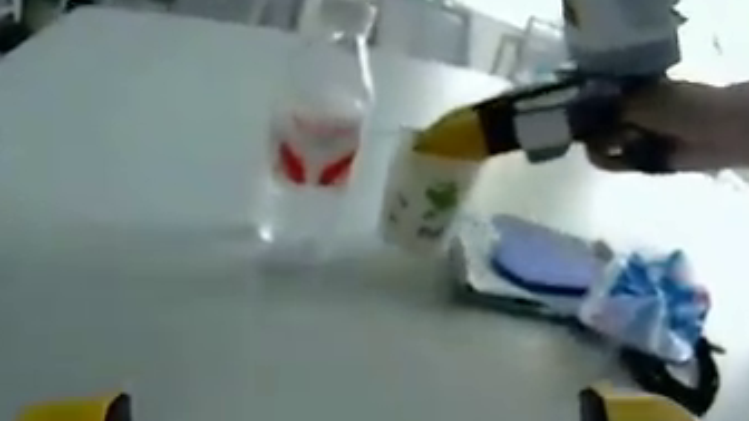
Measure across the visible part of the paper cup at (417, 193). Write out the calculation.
Physical span ~ 5.2 cm
Opposite edges: (388, 180), (459, 213)
Span in the image = sqrt((459 - 388)**2 + (213 - 180)**2) = 78 px
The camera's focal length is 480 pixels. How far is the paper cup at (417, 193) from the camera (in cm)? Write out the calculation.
Depth = focal length * physical span / span in the image = 480 * 5.2 / 78 = 32.0 cm
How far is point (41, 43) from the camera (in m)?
0.624
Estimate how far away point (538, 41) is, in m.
1.901
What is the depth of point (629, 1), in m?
0.223
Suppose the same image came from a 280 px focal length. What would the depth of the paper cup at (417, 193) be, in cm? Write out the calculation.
Depth = focal length * physical span / span in the image = 280 * 5.2 / 78 = 18.7 cm
